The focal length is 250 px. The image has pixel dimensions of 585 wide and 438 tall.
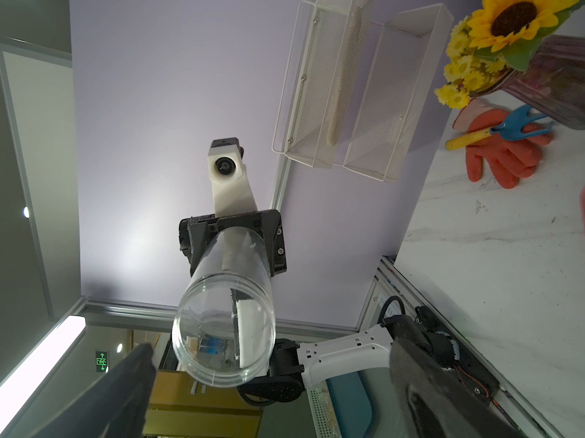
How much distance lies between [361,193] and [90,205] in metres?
0.781

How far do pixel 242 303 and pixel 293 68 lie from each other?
0.600 m

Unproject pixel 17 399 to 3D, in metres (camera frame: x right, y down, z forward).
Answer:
(-0.558, 0.342, 0.454)

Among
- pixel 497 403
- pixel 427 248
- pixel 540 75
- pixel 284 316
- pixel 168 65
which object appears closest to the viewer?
pixel 540 75

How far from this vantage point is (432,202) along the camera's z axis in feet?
2.249

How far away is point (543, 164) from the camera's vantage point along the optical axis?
45.9 cm

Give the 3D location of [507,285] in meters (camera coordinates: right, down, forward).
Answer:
(0.386, 0.113, 0.486)

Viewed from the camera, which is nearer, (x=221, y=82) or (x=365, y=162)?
(x=221, y=82)

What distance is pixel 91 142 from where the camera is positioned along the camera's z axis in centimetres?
58.5

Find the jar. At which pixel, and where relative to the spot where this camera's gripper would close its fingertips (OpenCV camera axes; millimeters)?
(223, 333), offset (-34, 17, 52)

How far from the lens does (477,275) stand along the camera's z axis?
542mm

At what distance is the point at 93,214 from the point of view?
0.646 metres

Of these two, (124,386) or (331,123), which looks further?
(331,123)

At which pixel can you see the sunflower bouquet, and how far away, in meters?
[493, 41], 0.287 meters

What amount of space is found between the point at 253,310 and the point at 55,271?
1.180m

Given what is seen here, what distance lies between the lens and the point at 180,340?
0.139m

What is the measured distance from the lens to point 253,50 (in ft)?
1.889

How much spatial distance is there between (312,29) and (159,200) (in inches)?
22.07

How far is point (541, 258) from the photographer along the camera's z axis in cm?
44.5
